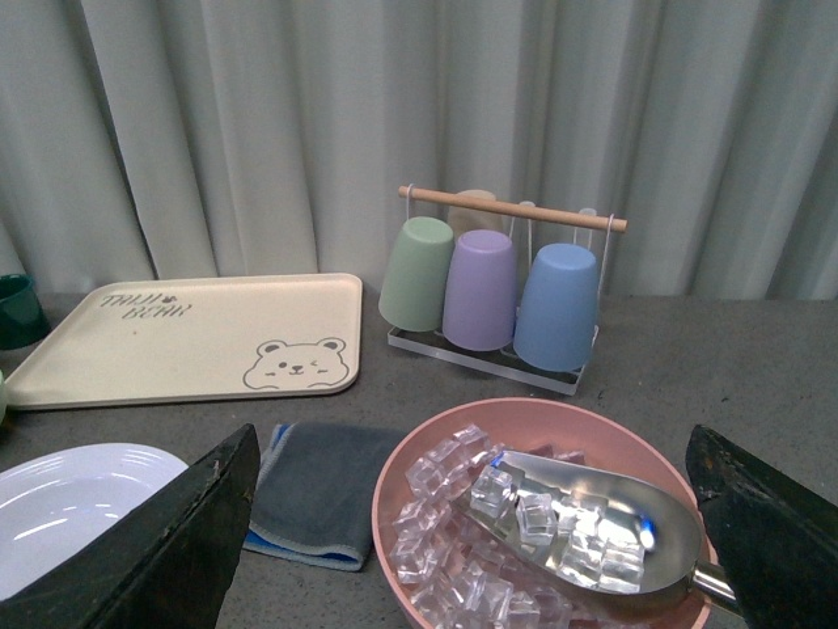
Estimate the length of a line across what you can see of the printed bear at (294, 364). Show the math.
Physical size ≈ 10.5 cm
Endpoints: (252, 367), (344, 362)
Size in the image = √((344 − 252)² + (367 − 362)²) = 92 px
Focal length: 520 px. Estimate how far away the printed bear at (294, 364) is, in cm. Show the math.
Depth = focal length × physical size / size in the image = 520 × 10.5 / 92 = 59.3 cm
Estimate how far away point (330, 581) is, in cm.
37.9
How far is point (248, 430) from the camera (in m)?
0.099
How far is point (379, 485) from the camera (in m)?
0.329
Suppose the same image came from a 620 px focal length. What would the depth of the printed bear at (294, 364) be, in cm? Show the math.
Depth = focal length × physical size / size in the image = 620 × 10.5 / 92 = 70.8 cm
